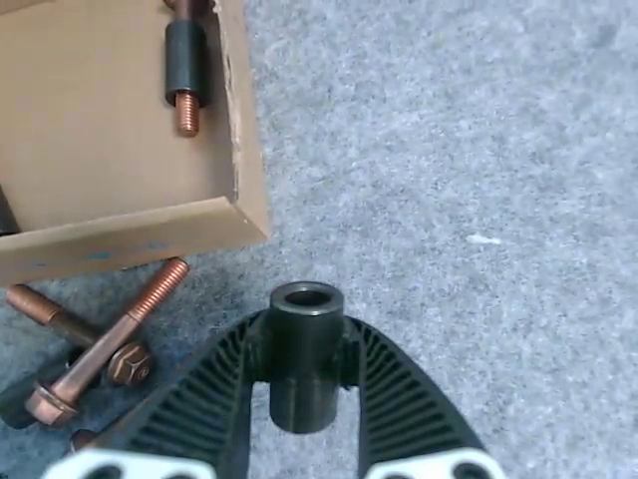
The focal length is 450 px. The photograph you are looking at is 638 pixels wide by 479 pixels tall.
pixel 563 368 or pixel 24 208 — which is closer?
pixel 563 368

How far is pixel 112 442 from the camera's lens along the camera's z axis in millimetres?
76

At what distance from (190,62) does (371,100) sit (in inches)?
3.18

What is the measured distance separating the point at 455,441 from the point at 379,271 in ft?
0.347

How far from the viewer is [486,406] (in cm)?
16.9

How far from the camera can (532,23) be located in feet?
0.649

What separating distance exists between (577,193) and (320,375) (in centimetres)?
13.2

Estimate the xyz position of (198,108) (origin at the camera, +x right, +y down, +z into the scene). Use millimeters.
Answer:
(-59, -59, 202)

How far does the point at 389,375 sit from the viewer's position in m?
0.099

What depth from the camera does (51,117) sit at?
0.217m

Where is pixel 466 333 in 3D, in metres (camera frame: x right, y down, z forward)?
(0.053, 0.036, 0.175)

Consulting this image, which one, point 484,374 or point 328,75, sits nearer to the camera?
point 484,374

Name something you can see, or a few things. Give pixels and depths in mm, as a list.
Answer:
- upright black sleeve [304,350]: 111 mm

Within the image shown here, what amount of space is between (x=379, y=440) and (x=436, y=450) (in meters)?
0.010

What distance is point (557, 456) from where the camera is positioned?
16.2 cm

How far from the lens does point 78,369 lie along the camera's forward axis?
16.7cm

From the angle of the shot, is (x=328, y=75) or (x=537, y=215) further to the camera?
(x=328, y=75)

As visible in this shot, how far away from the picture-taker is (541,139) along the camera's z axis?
0.187m
